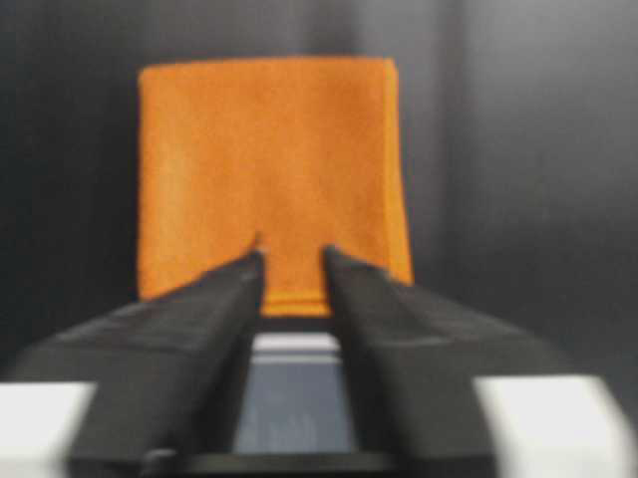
What's the camera's distance to point (x=114, y=48)?
0.388 m
What's the camera's distance to point (x=43, y=336)?
0.356 m
What's the camera's distance to point (x=120, y=52)?
0.387 m
What's the camera's distance to point (x=594, y=293)?
0.369 m
What's the camera's distance to point (x=285, y=353)?
0.362 m
What's the camera's distance to point (x=290, y=429)?
0.352 m
